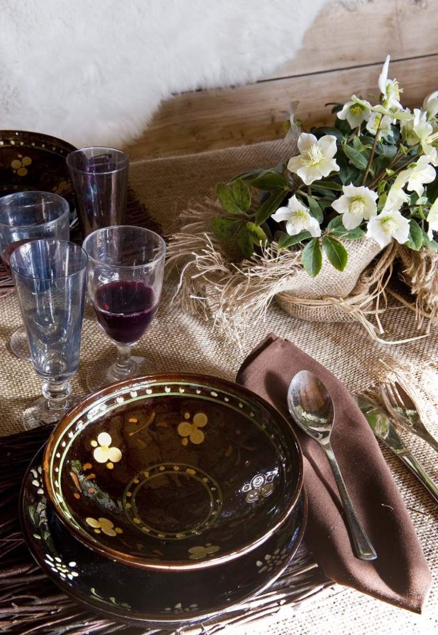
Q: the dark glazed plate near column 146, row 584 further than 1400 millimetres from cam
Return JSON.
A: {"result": false}
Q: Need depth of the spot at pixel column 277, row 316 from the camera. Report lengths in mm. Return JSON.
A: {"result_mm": 1304}
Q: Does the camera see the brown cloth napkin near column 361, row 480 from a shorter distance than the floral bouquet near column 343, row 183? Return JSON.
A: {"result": true}
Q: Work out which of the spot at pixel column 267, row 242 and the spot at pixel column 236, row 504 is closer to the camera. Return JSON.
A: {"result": "spot at pixel column 236, row 504"}
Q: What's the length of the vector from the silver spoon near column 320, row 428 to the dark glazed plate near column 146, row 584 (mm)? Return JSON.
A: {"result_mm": 266}
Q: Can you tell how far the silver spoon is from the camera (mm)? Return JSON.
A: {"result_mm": 1061}
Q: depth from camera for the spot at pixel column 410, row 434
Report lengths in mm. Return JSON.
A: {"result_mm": 1113}
